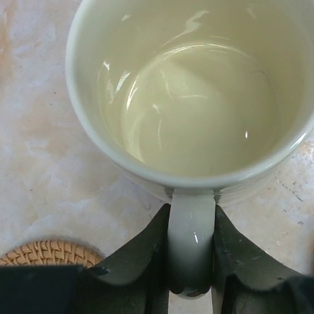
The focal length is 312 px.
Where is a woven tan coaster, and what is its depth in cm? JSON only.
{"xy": [50, 253], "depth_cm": 18.9}
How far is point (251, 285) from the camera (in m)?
0.060
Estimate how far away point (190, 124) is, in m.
0.153
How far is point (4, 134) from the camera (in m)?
0.204
